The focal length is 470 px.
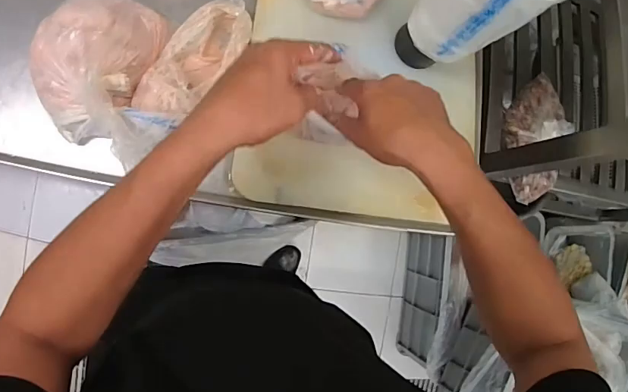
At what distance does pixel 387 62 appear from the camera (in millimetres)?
650

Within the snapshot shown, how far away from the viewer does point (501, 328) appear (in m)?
0.39

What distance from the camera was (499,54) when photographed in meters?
0.88

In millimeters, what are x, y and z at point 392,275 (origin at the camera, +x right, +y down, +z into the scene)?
(271, 275, 1577)

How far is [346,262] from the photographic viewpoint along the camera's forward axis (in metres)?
1.54

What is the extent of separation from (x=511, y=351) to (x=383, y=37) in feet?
1.50

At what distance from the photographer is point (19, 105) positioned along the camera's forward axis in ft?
1.80

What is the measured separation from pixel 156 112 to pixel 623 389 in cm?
140.7

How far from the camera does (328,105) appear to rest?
0.50m

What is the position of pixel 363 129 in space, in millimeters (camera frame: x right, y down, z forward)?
(45, -58, 415)

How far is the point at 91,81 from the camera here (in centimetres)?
48.7

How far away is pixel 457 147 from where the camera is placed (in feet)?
1.28

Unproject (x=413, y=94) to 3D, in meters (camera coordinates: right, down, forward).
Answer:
(0.091, -0.090, 0.410)

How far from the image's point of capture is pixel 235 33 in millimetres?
579

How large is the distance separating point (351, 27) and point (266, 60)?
0.31 metres
